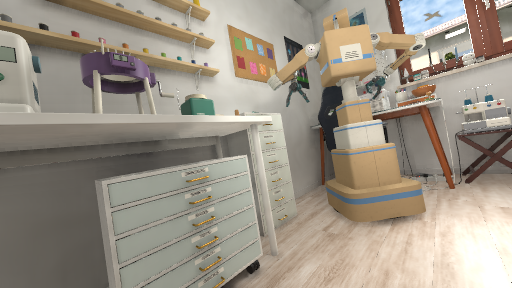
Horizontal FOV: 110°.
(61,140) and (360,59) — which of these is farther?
(360,59)

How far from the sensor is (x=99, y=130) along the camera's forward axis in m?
0.578

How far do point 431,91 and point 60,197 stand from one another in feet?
9.505

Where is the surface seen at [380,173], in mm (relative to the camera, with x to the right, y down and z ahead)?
(842, 199, 1230)

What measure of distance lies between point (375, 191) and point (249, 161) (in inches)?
32.27

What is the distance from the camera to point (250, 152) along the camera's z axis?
1.219m

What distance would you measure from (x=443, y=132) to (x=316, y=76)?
1571mm

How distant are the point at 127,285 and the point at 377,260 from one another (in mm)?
970

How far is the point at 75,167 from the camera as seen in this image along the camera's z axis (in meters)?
0.821

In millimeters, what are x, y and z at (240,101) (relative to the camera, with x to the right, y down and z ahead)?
(-133, -365, 1561)

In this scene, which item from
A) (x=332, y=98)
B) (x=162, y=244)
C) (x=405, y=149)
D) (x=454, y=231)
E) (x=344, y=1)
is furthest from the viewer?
(x=344, y=1)

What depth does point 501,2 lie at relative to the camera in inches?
253.59

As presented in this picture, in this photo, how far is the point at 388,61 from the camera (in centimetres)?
217.8

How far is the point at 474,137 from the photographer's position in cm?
176.4

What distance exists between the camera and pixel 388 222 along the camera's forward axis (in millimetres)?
1131

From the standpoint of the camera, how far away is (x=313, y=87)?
2535 mm

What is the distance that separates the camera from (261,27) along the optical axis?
6.240 ft

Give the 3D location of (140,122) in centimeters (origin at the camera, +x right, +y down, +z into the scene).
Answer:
(-36.3, -6.8, 57.3)

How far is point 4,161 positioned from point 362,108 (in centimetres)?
183.3

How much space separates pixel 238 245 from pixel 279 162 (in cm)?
72.3

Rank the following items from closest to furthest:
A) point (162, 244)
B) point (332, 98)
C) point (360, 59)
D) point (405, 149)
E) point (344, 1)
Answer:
point (162, 244) < point (360, 59) < point (332, 98) < point (405, 149) < point (344, 1)

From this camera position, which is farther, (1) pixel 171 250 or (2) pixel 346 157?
(2) pixel 346 157
